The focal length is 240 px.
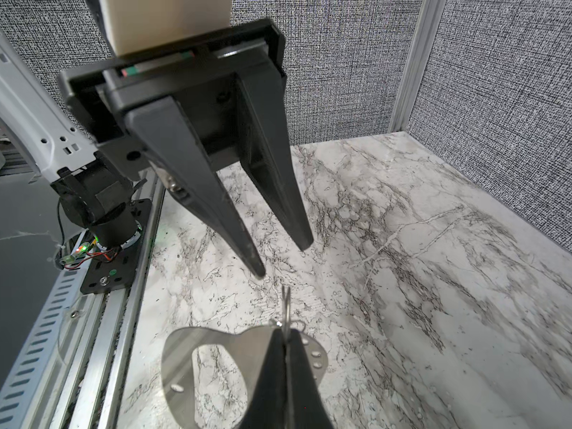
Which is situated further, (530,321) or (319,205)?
(319,205)

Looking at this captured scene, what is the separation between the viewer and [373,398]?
277 millimetres

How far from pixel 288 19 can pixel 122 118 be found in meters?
0.62

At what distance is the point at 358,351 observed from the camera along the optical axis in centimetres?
31.1

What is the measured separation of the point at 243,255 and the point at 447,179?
62.2 centimetres

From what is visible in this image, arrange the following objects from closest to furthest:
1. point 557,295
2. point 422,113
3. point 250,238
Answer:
point 250,238 → point 557,295 → point 422,113

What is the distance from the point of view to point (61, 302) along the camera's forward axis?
0.36 meters

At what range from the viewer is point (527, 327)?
0.33m

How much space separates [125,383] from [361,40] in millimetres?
812

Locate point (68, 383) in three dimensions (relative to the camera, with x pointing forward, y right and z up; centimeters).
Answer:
(29.1, -25.4, -18.5)

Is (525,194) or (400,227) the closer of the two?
(400,227)

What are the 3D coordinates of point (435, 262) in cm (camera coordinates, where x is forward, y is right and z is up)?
(40.4, 25.1, -7.5)

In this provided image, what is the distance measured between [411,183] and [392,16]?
1.388ft

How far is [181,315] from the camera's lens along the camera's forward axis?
34.5 centimetres

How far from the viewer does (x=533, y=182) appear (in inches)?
18.98

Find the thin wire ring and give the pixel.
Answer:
(286, 300)

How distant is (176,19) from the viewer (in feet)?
0.31

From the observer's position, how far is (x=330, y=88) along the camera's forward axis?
69.1cm
